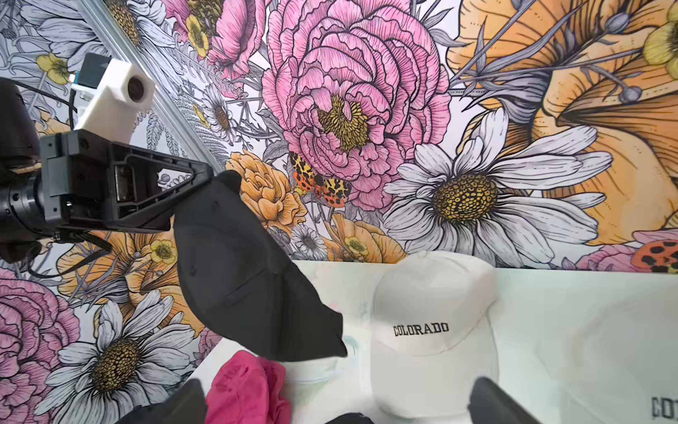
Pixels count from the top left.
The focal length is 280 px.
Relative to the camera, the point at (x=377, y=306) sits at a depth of 43.6 centimeters.
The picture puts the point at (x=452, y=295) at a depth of 36.7 centimeters.
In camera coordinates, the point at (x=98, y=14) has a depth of 62.6 centimeters.
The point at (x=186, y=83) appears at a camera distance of 63.3 centimeters.
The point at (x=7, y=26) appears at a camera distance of 54.2 centimeters.
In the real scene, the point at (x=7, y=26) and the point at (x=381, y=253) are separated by 83.2 centimeters, point to point.
